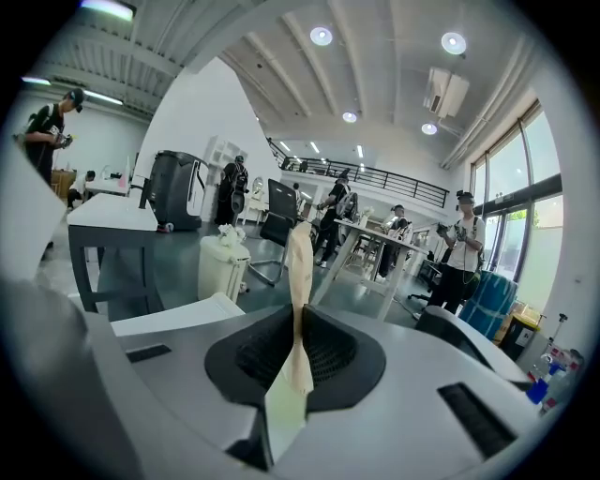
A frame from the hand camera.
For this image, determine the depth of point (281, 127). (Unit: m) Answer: It's about 6.737m away.
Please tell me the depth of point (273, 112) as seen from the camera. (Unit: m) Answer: Roughly 5.919m.
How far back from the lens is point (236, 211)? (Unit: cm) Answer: Maybe 287.8cm.
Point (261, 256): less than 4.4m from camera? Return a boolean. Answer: True
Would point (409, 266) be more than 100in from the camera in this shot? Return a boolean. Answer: True
